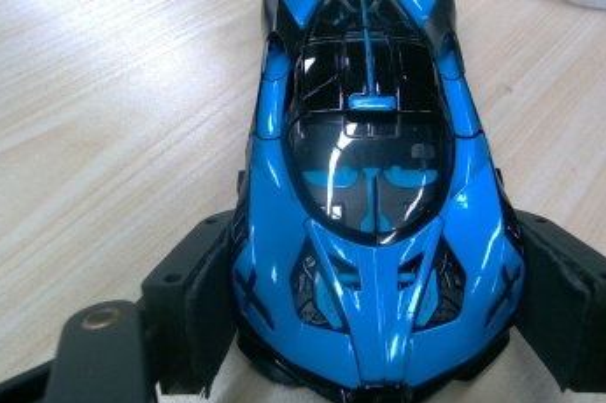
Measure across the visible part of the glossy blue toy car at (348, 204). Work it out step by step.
Actual span: about 5.8 cm
Opposite edges: (239, 204), (508, 204)
Span in the image = 508 - 239 = 269 px
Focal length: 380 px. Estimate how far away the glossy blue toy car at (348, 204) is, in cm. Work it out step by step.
Distance from the camera = focal length * actual span / span in the image = 380 * 5.8 / 269 = 8.2 cm
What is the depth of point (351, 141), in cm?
8.7
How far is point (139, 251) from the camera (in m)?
0.111
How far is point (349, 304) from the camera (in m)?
0.073
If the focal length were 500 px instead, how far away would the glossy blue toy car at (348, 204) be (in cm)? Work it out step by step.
Distance from the camera = focal length * actual span / span in the image = 500 * 5.8 / 269 = 10.8 cm
